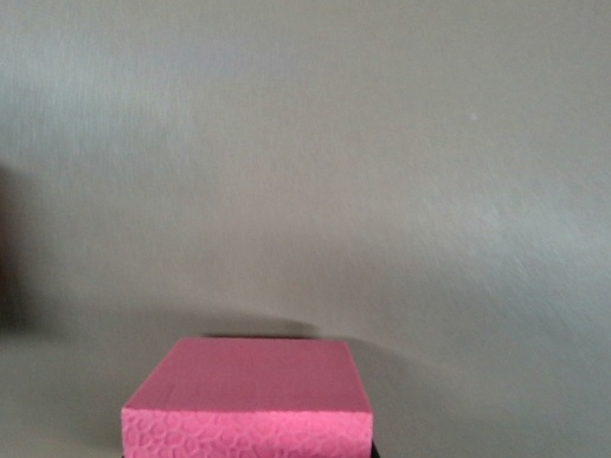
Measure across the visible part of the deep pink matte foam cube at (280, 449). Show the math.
Actual size ≈ 5.9 cm
Edges: (124, 449), (370, 449)
Size in the image = 370 − 124 = 246 px
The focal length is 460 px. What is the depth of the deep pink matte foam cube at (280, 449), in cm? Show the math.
Depth = focal length × actual size ÷ size in the image = 460 × 5.9 ÷ 246 = 11.0 cm
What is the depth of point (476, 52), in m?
0.17
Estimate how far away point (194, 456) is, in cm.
10.8
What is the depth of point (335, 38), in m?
0.16
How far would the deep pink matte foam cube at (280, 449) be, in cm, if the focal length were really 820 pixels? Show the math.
Depth = focal length × actual size ÷ size in the image = 820 × 5.9 ÷ 246 = 19.7 cm
